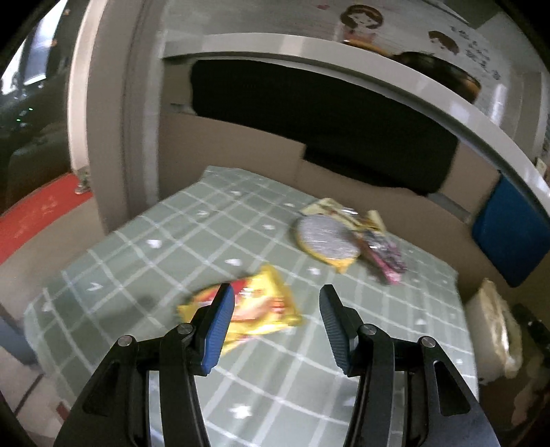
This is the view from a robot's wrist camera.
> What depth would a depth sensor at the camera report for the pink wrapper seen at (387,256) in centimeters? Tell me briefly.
Depth: 29.9 cm.
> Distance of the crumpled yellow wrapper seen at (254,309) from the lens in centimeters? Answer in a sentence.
The depth is 19.6 cm.
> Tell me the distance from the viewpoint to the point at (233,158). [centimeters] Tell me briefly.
About 52.2 cm from the camera.
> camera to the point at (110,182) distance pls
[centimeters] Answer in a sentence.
It's roughly 52.6 cm from the lens.
